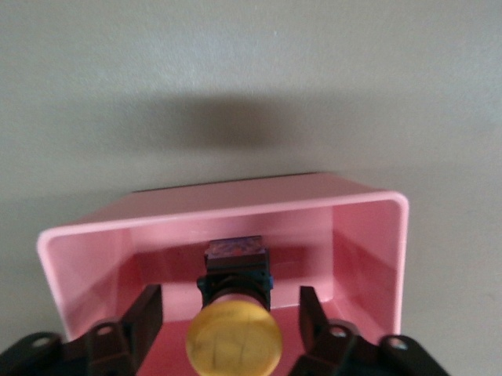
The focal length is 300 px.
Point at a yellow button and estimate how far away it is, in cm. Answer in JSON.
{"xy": [234, 338], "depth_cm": 11.8}
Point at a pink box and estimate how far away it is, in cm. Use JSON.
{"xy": [332, 230], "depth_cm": 20.1}
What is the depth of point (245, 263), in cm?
15.6
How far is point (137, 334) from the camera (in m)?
0.121
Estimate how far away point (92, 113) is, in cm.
17.0
